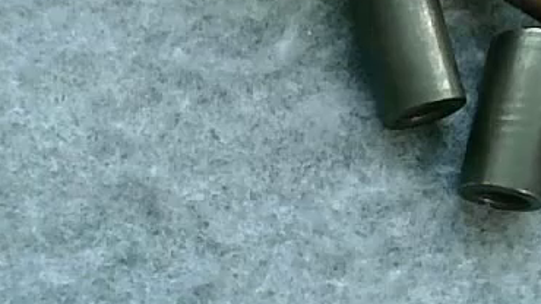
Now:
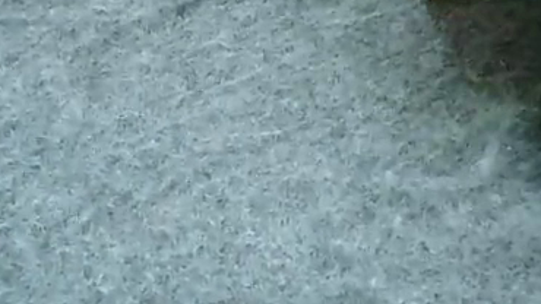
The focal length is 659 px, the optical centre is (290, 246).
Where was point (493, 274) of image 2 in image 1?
[284, 166]
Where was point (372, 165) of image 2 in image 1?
[161, 41]
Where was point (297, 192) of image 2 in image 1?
[75, 65]
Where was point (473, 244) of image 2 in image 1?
[264, 134]
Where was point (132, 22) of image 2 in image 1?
out of view
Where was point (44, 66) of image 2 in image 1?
out of view
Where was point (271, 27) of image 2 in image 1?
out of view
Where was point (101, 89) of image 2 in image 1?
out of view
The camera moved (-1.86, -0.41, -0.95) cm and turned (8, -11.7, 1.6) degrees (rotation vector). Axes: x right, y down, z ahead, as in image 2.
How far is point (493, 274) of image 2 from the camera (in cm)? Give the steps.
Same point in image 1: (284, 166)
Lens distortion: small
Without the rotation = (284, 166) rotated by (-8, 11.7, -1.6) degrees = (419, 256)
Parallax in x = 419 - 493 = -74 px
Pixels from centre = 419 - 290 = 129 px
Depth = (focal length · move right - pixels from centre · move ahead) / parallax = (659 · (-1.86) - 129 · (-0.95)) / (-74) = (-1225.74 - (-122.55)) / (-74) = -1103.19 / (-74) = 14.9 cm
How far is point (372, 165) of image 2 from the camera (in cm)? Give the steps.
Same point in image 1: (161, 41)
Lens distortion: small
Without the rotation = (161, 41) rotated by (-8, 11.7, -1.6) degrees = (295, 143)
Parallax in x = 295 - 372 = -77 px
Pixels from centre = 295 - 290 = 5 px
Depth = (focal length · move right - pixels from centre · move ahead) / parallax = (659 · (-1.86) - 5 · (-0.95)) / (-77) = (-1225.74 - (-4.75)) / (-77) = -1220.99 / (-77) = 15.9 cm
